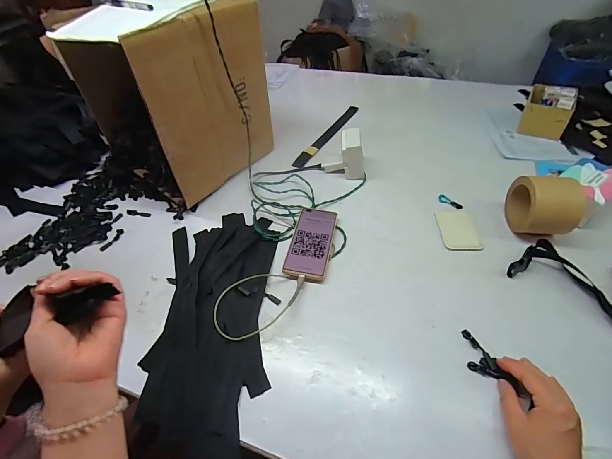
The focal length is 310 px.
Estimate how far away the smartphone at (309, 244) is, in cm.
60.0
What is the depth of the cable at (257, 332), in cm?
50.8
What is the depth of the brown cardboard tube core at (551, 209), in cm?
57.4
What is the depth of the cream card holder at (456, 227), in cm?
60.9
